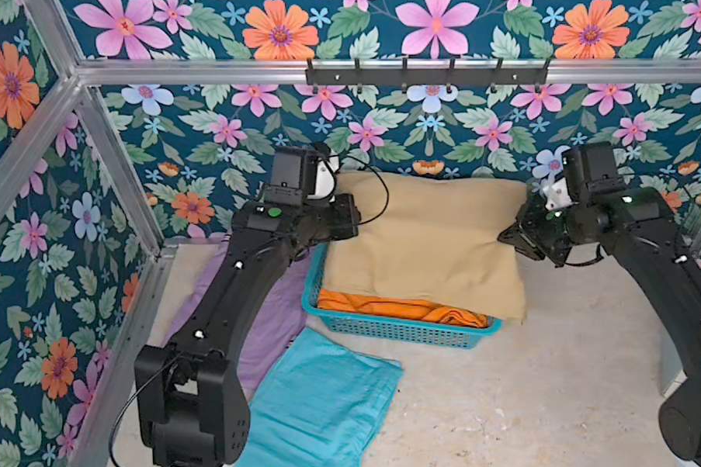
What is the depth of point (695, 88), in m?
0.992
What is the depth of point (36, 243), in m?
0.893
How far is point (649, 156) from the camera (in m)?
1.110
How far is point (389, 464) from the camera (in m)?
0.919
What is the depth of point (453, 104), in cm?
102.4
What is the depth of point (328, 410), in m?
0.956
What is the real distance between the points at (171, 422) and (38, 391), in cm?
48.2
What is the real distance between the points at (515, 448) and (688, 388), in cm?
42.6
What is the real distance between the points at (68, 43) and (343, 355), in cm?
67.9
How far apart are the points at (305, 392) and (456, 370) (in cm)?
27.3
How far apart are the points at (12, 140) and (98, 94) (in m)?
0.215
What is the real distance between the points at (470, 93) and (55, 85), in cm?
68.9
